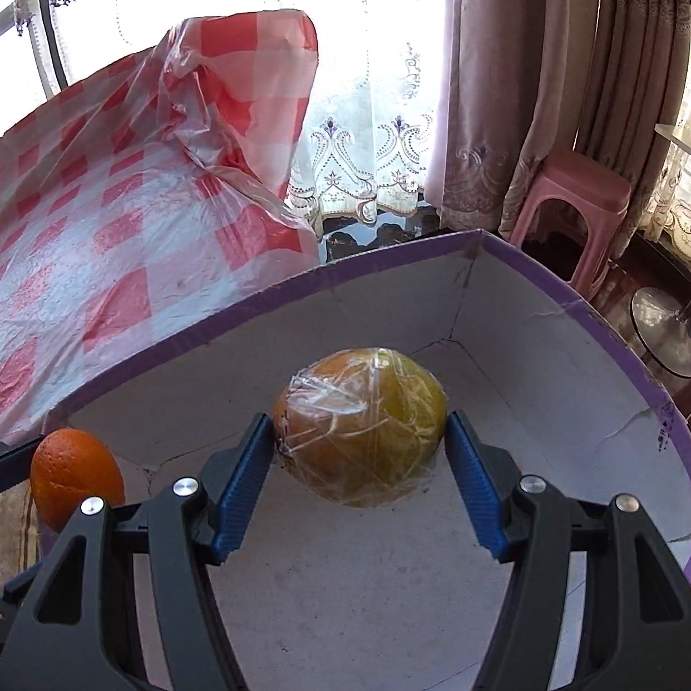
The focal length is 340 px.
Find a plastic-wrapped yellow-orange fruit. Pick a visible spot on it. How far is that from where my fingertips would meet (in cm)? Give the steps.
Where the fingertips would meet: pixel (363, 429), depth ≈ 12.9 cm
Plastic-wrapped yellow-orange fruit: pixel (360, 420), depth ≈ 9.6 cm
Forward = object depth − fingertip depth = 9.6 − 12.9 = -3.3 cm
Right of the fingertips ≈ -0.1 cm
Down from the fingertips ≈ -1.2 cm
Straight-line distance = √(forward² + right² + down²) = √((-3.3)² + (-0.1)² + (-1.2)²) = 3.5 cm
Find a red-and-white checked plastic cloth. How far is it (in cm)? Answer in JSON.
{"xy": [128, 210], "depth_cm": 26.1}
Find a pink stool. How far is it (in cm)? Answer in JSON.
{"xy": [571, 177], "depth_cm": 72.4}
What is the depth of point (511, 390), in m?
0.24
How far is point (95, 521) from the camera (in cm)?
5.4
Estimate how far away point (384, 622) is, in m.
0.16
